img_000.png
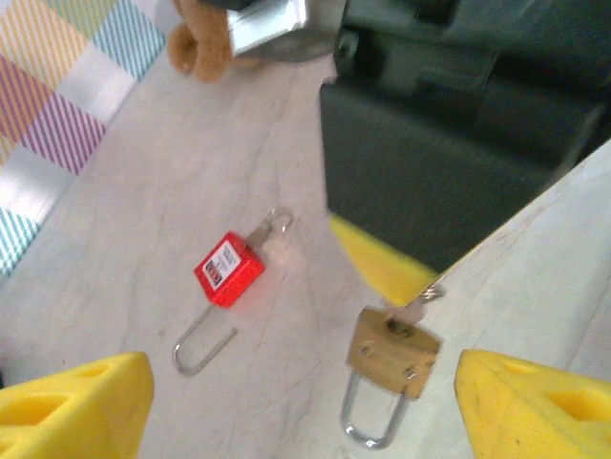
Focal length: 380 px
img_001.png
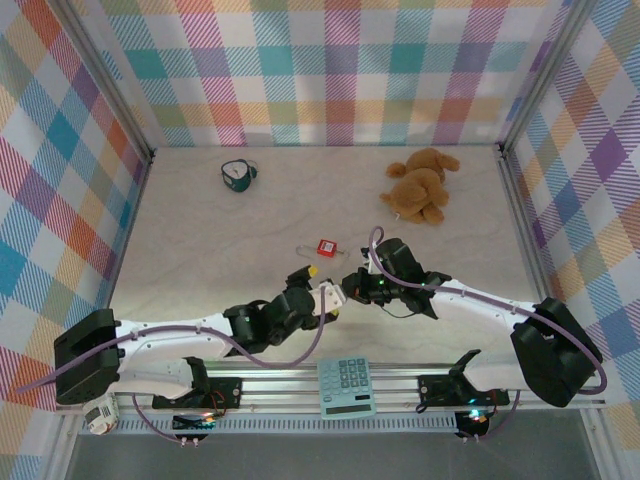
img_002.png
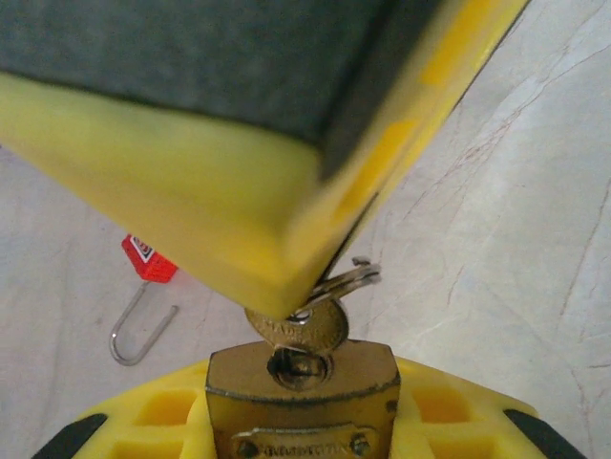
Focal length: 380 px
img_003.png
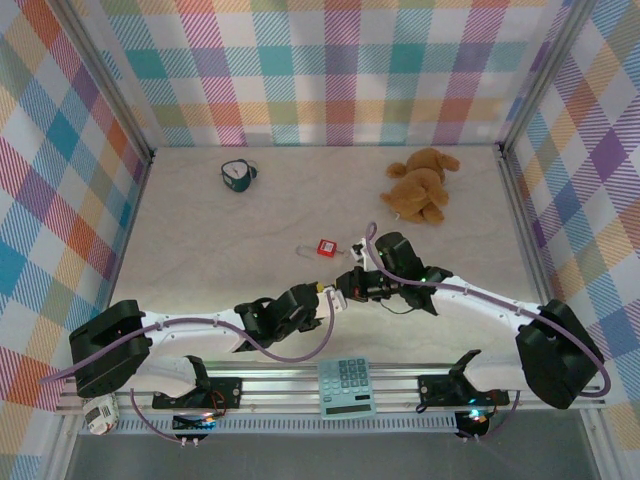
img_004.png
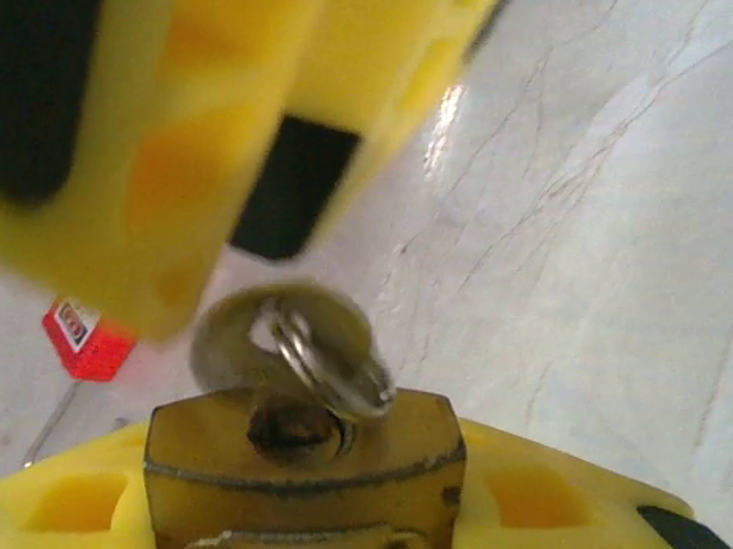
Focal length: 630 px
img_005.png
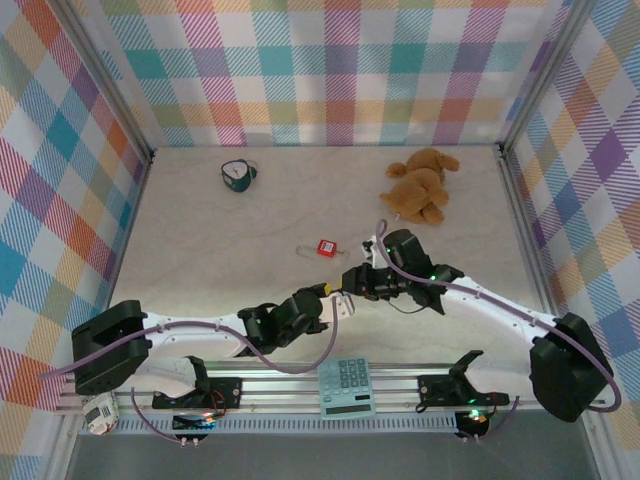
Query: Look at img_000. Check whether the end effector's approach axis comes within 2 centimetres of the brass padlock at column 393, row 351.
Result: no
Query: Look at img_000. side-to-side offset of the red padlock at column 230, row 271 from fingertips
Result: left by 5.2 centimetres
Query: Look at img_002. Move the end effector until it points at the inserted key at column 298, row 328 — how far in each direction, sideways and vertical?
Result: left by 0.1 centimetres / up by 3.2 centimetres
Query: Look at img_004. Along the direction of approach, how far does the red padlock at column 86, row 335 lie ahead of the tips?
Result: ~13.7 centimetres
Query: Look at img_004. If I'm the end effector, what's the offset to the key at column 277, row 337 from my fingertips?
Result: left by 0.3 centimetres / up by 3.0 centimetres / back by 1.3 centimetres
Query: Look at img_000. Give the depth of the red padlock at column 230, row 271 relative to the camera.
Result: ~27.6 centimetres
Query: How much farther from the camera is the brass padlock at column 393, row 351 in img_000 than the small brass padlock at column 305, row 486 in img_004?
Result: 6.8 centimetres
